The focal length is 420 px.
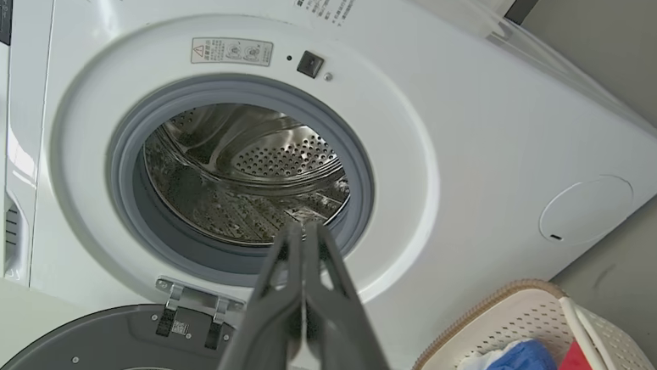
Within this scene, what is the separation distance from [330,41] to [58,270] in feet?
1.70

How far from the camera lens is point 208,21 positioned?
404 millimetres

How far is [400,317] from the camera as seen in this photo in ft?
2.18

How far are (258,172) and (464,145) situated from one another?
0.57 meters

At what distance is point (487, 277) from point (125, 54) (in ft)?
1.80

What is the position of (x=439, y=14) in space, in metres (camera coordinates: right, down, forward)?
(0.100, -0.155, 0.398)

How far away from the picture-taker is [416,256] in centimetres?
58.3

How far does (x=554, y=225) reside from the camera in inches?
21.97

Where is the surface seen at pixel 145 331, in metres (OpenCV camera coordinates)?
(-0.266, 0.212, 0.575)

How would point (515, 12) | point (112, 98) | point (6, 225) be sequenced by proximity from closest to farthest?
point (112, 98) → point (6, 225) → point (515, 12)

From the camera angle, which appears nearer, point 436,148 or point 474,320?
point 436,148

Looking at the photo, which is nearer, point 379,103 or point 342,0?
point 342,0

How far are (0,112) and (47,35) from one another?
0.13 metres

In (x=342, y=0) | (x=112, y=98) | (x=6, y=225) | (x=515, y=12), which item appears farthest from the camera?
(x=515, y=12)

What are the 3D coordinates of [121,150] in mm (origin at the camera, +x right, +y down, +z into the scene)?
(-250, -42, 490)

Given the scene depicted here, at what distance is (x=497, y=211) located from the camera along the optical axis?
1.770 feet

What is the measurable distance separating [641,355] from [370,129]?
0.40m

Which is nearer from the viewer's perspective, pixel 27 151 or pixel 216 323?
pixel 27 151

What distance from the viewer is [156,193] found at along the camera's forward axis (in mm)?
584

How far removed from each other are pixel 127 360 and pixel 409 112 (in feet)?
1.62

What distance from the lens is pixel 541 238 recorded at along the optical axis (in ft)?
1.88

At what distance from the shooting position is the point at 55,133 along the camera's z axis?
461mm

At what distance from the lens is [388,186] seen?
1.747 ft
